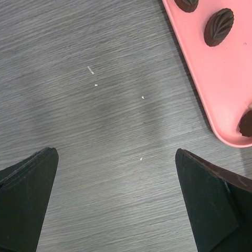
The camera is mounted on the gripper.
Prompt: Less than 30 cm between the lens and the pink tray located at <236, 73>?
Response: Yes.

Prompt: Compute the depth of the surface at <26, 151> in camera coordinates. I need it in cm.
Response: Looks like 25.1 cm.

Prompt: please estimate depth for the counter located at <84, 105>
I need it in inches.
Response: I'd estimate 9.5 in.

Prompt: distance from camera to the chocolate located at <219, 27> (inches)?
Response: About 8.2 in.

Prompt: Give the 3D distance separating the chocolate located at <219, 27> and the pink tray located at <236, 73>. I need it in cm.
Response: ~5.3 cm

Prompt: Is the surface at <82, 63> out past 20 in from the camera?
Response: No.

